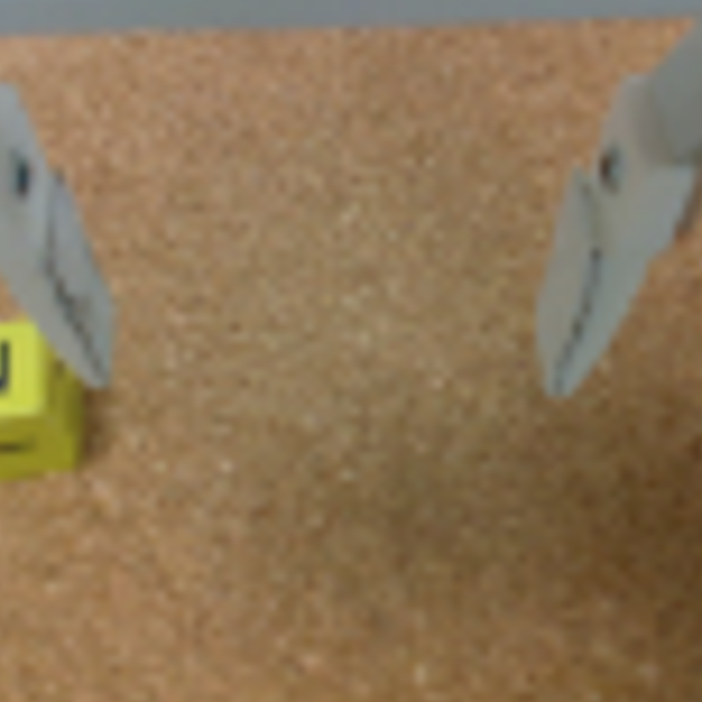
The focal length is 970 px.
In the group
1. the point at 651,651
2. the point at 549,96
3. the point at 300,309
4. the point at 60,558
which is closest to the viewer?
the point at 651,651

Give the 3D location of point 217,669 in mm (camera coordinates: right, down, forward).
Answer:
(-37, 89, 274)

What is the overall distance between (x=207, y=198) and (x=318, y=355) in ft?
0.29

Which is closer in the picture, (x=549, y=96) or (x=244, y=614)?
(x=244, y=614)

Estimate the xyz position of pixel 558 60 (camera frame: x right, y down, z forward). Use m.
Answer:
(0.087, -0.122, 0.407)

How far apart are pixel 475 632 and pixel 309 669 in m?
0.05

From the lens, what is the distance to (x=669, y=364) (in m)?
0.32

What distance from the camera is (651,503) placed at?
0.961ft

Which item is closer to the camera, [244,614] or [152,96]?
[244,614]

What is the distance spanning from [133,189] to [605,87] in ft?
0.64

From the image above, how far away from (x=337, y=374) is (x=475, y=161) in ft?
0.36

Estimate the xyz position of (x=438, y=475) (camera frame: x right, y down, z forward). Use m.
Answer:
(0.027, 0.039, 0.302)

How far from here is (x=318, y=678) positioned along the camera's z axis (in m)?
0.27

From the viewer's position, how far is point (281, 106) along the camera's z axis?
1.319 ft

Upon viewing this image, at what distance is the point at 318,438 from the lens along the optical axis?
0.31m

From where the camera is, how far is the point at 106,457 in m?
0.32

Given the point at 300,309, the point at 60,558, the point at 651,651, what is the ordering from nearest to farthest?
the point at 651,651 < the point at 60,558 < the point at 300,309

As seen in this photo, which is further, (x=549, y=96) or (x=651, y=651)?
(x=549, y=96)

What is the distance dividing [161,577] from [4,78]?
246 millimetres

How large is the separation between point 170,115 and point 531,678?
0.26m

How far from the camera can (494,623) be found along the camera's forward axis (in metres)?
0.28

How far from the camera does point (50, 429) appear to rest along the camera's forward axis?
0.30 m

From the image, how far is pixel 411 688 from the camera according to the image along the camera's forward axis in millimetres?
267
